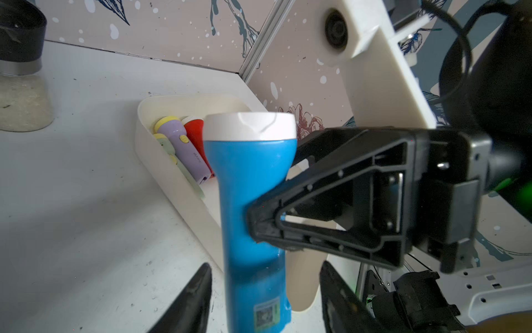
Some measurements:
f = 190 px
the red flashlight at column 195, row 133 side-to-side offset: left: 13 cm
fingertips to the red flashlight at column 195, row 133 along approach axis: 27 cm
